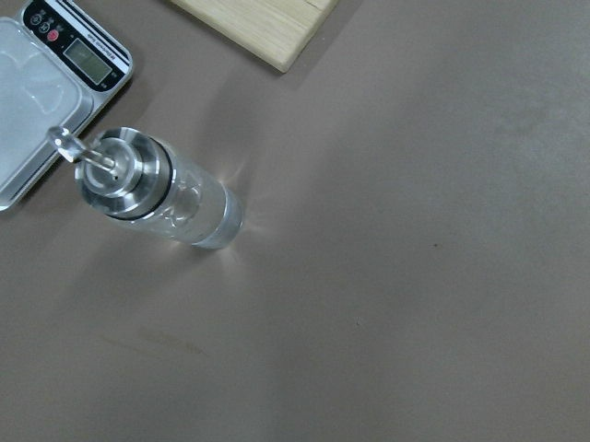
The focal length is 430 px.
(1) Given 9 inches, is the spot at <562, 106> nearer the camera than that? Yes or no?
Solution: no
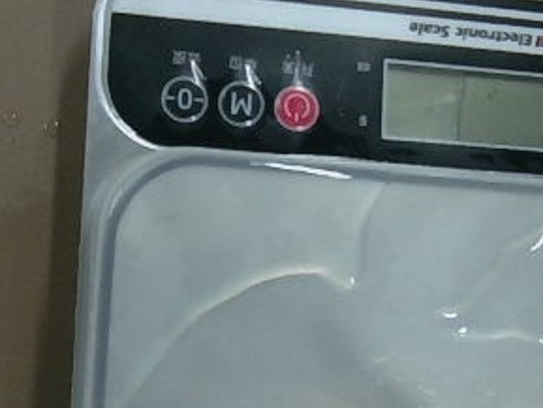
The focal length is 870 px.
(2) Given 20 inches, is the spot at <369, 215> nearer the camera than that? Yes or no?
Solution: yes
